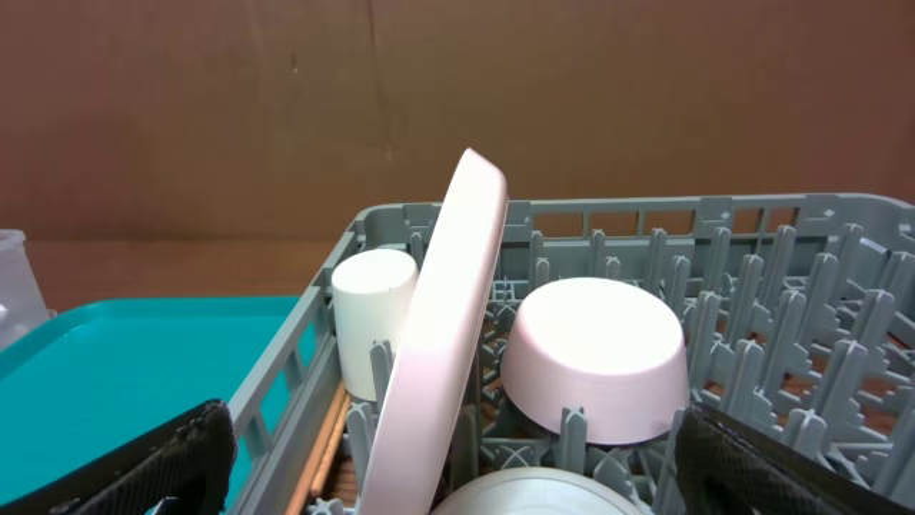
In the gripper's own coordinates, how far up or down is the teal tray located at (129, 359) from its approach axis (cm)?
For the arm to point straight at the teal tray located at (129, 359), its up/down shift in the gripper's own frame is 18.9 centimetres down.
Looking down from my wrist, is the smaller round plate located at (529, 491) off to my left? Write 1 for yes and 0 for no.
0
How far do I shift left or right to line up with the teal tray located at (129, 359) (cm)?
Something like 29.7 centimetres left.
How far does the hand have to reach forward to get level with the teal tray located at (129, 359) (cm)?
The teal tray located at (129, 359) is 26.7 centimetres ahead.
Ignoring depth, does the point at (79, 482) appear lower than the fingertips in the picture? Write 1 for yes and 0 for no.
1.
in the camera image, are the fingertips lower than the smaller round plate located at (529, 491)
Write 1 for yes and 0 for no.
0.
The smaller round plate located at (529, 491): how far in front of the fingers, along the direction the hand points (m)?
0.052 metres in the pointing direction.
